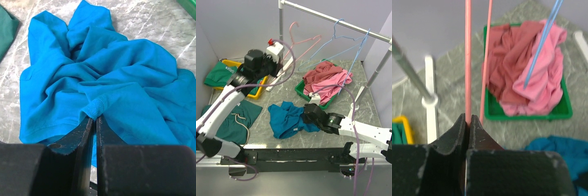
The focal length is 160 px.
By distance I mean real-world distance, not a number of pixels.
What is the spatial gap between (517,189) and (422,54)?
62.6 cm

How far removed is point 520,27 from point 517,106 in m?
0.267

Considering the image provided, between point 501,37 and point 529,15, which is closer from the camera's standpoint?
point 501,37

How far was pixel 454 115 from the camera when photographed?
1.716 feet

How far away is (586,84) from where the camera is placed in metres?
0.569

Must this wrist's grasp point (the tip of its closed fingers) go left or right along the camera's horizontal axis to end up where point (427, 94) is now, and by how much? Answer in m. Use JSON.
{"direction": "left", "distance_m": 0.170}

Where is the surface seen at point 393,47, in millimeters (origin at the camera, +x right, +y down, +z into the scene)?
(-182, -94, 284)

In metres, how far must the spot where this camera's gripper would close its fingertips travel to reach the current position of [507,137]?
0.368

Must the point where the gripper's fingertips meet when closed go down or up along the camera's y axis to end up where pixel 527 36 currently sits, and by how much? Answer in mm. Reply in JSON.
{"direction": "up", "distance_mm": 206}

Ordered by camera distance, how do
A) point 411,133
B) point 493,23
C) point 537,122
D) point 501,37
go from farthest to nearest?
point 493,23 → point 501,37 → point 537,122 → point 411,133

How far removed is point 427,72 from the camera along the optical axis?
0.568 m

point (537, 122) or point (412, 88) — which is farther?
point (412, 88)

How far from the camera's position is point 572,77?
1.903ft

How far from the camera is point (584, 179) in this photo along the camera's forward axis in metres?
0.307

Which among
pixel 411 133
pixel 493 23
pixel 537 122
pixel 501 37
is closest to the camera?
pixel 411 133

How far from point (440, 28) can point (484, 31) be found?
16.7 cm

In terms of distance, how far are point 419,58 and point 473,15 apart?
26.3 cm

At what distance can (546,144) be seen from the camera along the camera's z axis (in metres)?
0.458

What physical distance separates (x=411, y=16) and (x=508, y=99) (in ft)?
1.233

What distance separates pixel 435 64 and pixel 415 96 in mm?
148

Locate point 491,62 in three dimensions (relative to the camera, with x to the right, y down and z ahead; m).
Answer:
(0.002, -0.111, 0.501)

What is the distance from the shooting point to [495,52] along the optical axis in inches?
20.49

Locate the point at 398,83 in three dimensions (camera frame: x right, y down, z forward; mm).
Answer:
(-344, -56, 575)

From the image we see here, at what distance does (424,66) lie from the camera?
0.605 meters

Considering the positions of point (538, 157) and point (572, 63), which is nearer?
point (538, 157)

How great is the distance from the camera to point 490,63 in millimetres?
499

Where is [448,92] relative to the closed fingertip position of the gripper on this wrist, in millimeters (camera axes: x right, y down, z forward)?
(-130, -38, 409)
